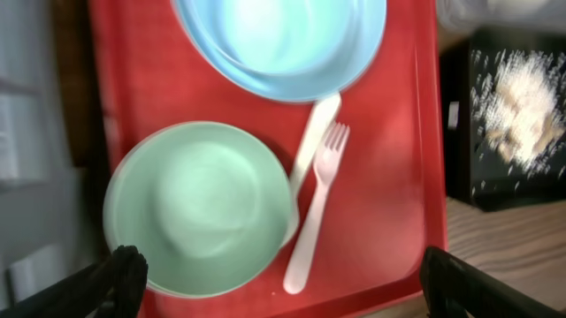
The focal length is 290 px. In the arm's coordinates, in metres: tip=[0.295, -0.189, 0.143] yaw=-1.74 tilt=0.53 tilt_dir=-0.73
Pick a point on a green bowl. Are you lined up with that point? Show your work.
Green bowl: at (199, 206)
Spot straight below the gripper: (228, 197)
Offset right in the image: about -0.023 m
Offset up in the image: about -0.006 m
Image right, in the arm's axes = (cos(yaw), sin(yaw)) = (cos(-1.74), sin(-1.74)) = (-0.168, -0.986)
Image up, in the arm's axes = (-sin(yaw), cos(yaw)) = (0.986, -0.168)
Move = offset right * image right + offset up * image up = -0.023 * (-0.168, -0.986) + (-0.006) * (0.986, -0.168) = (-0.002, 0.024) m
Goal = tip + move = (0.295, -0.189) + (-0.002, 0.024) = (0.293, -0.165) m
Length of the move = sqrt((-0.002)^2 + 0.024^2) = 0.024 m
Lined up (within 0.02 m)? 0.024 >= 0.02, so no
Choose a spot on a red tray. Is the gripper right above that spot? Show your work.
Red tray: at (165, 89)
Spot straight below the gripper: (228, 197)
Offset right in the image: about -0.049 m
Offset up in the image: about 0.087 m
Image right, in the arm's axes = (cos(yaw), sin(yaw)) = (cos(-1.74), sin(-1.74)) = (-0.168, -0.986)
Image up, in the arm's axes = (-sin(yaw), cos(yaw)) = (0.986, -0.168)
Move = offset right * image right + offset up * image up = -0.049 * (-0.168, -0.986) + 0.087 * (0.986, -0.168) = (0.094, 0.034) m
Goal = tip + move = (0.295, -0.189) + (0.094, 0.034) = (0.389, -0.155) m
Length of the move = sqrt(0.094^2 + 0.034^2) = 0.100 m
Lined up (within 0.02 m)? 0.100 >= 0.02, so no
